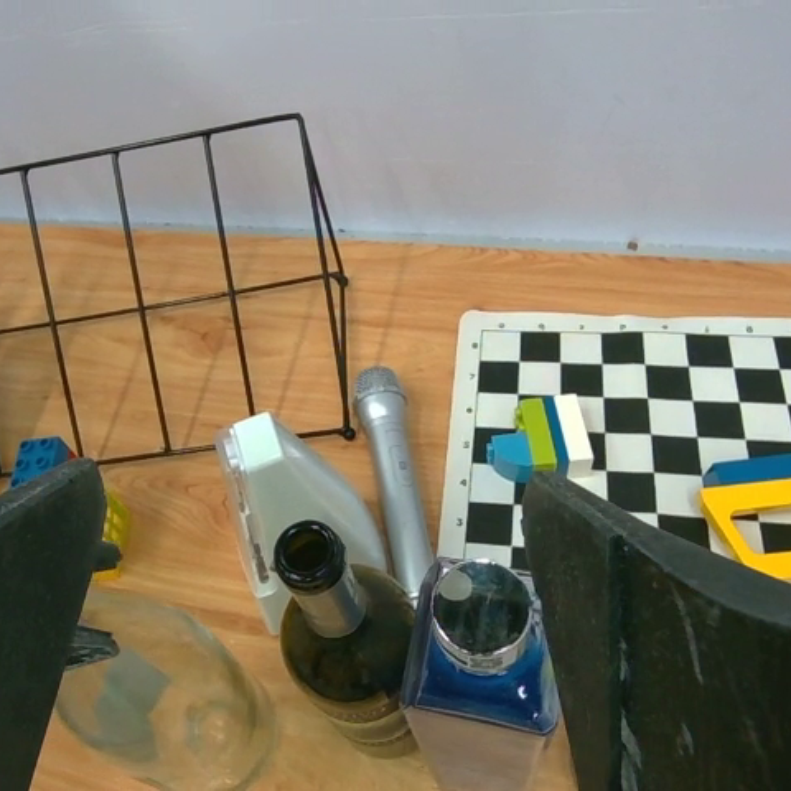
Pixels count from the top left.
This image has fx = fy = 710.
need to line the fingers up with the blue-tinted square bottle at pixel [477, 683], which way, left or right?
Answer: Right.
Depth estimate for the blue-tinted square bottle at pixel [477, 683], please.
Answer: ~254 mm.
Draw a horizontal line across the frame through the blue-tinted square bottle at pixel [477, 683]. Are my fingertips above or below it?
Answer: Above.
